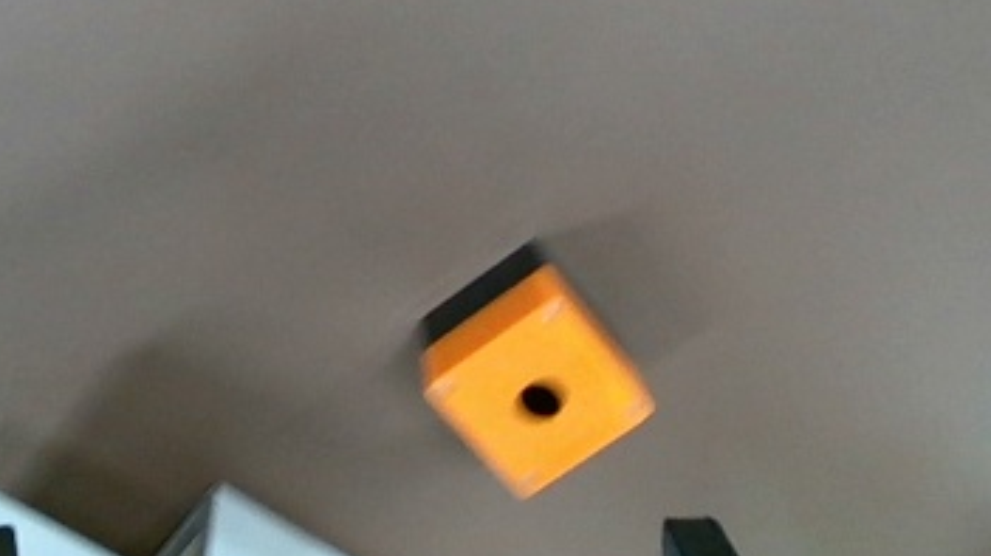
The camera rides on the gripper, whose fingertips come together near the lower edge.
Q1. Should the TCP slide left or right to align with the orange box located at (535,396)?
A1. Right.

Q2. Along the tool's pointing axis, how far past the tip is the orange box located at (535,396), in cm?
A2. 32.8 cm.

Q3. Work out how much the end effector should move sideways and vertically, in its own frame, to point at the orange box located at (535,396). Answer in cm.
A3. 7.0 cm right, 9.4 cm down.

